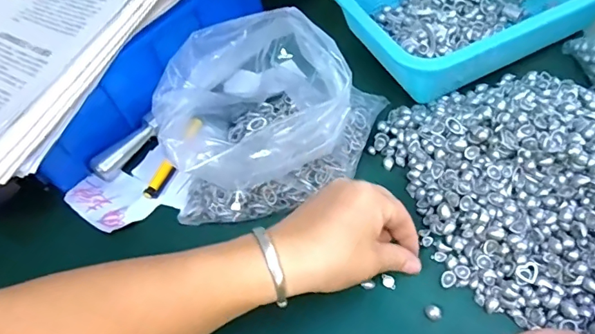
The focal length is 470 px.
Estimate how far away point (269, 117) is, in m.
0.326
